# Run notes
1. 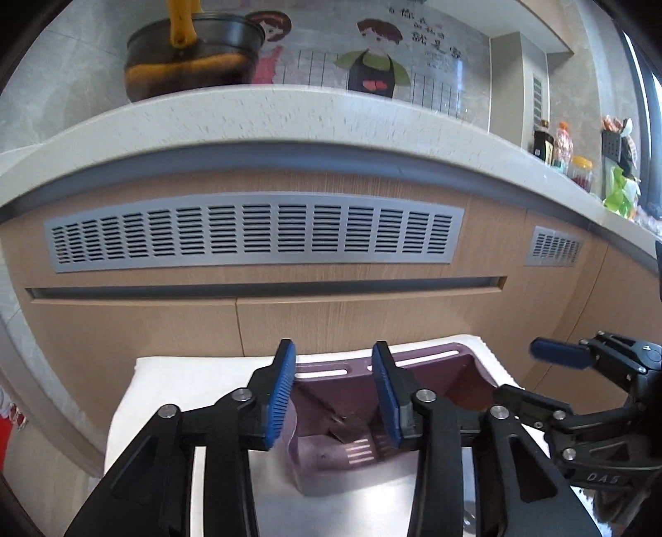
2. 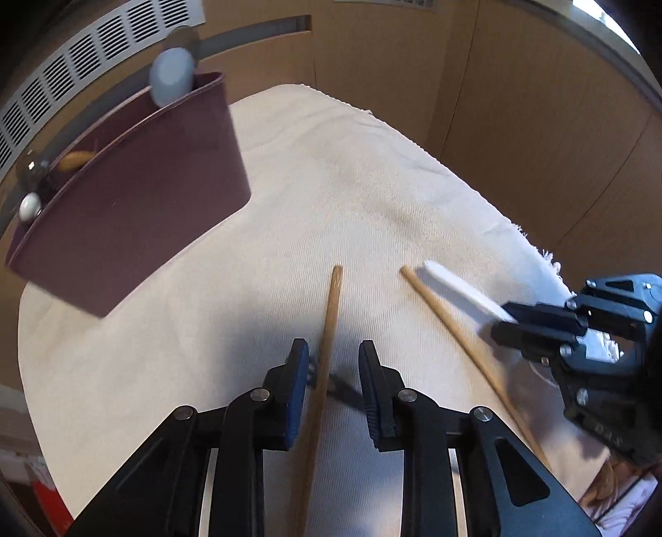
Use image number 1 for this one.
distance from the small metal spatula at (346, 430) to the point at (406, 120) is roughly 0.31 meters
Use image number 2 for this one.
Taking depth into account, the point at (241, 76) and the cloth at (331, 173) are 0.23 meters apart.
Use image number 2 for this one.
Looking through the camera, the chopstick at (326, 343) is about 0.13 meters away.
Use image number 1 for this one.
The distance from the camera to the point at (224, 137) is 0.19 meters.
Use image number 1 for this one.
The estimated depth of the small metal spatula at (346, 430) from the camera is 0.22 meters.
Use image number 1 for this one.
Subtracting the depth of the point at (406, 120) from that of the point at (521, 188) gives 0.09 meters.
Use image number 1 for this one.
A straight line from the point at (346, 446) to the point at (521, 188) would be 0.43 meters long.
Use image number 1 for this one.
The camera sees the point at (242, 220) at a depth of 0.25 meters.
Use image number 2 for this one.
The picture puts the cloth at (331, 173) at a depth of 0.19 meters.
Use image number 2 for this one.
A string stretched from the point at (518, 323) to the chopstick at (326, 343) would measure 0.11 meters.
